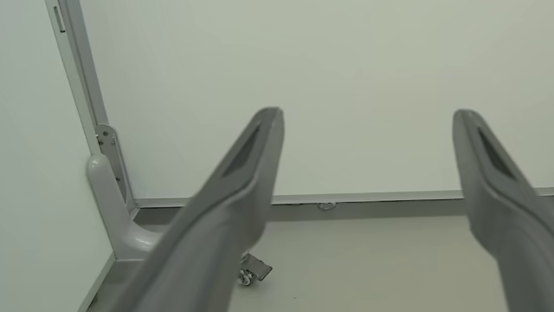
At what distance from the camera does the spot at pixel <196, 91> appear? (in cm)
72.7
Which is closer: the spot at pixel <402, 182>, the spot at pixel <66, 272>?
spot at pixel <66, 272>
How far is the spot at pixel <477, 86> to the spot at pixel <549, 162>? (in cm)
23.1
Depth of the spot at pixel <441, 302> from the viewer? (in cm)
68.5
For this photo, is the spot at pixel <523, 256> or the spot at pixel <477, 86> closer to the camera?
spot at pixel <523, 256>
At what distance from the camera does the spot at pixel <549, 162> appear? (in cm)
74.2
Quick check: how far is the spot at pixel <196, 91> from the spot at pixel <66, 272>? (in cm)
30.9
